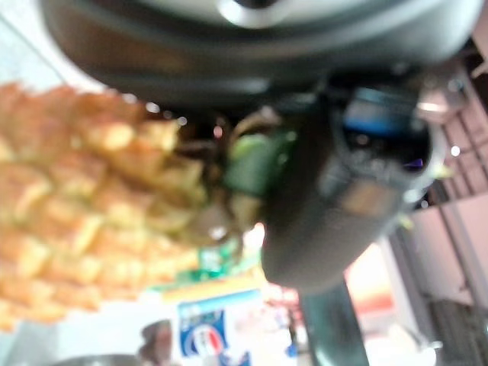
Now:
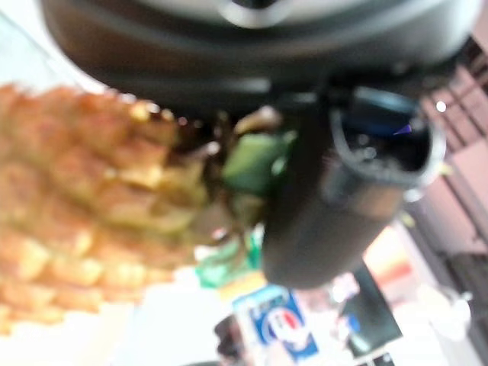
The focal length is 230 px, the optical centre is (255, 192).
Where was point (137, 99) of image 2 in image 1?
on the gripper
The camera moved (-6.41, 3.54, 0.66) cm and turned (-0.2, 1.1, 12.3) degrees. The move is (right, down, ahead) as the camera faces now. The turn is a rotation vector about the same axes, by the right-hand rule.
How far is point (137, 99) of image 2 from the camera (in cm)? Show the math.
Same point in image 1: it moves with the camera, so can't triangulate
Depth by eye ≈ 5.7 cm
